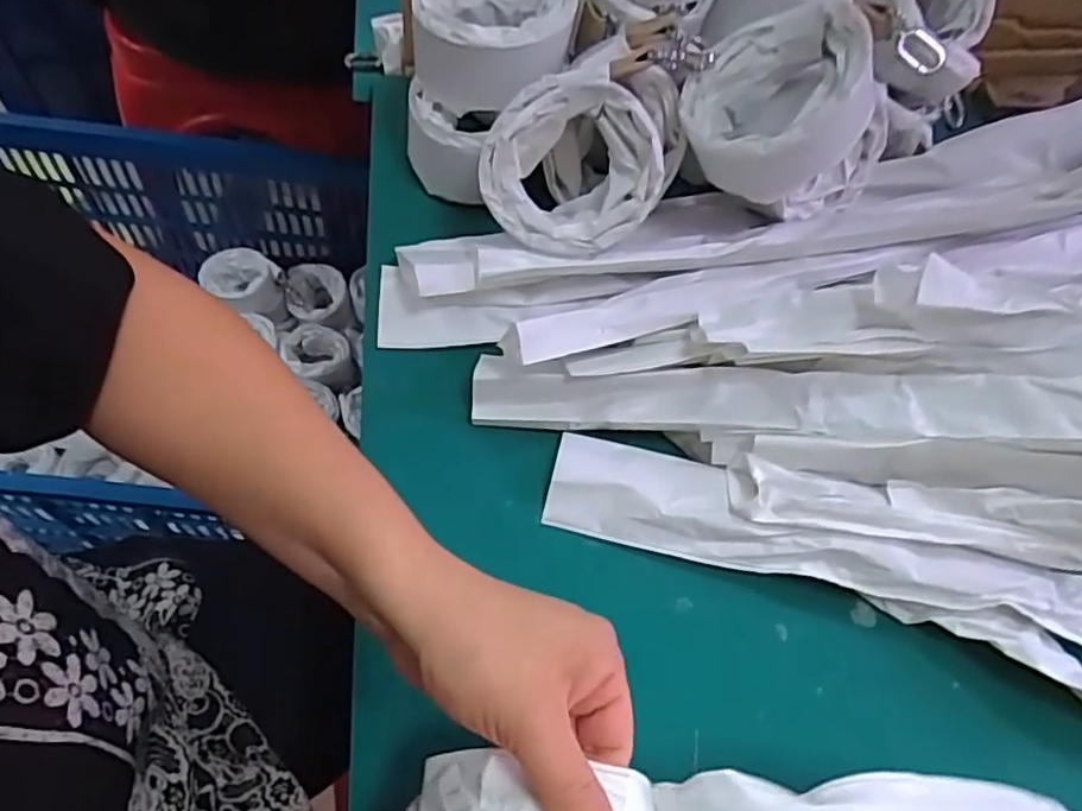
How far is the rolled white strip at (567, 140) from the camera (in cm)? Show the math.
Edge pixels: (506, 233), (666, 73)
Physical span ≈ 12.7 cm
Apparent span = sqrt((666 - 506)^2 + (233 - 73)^2) = 226 px
Focal length ≈ 730 px
Depth = focal length * physical span / apparent span = 730 * 12.7 / 226 = 41.0 cm
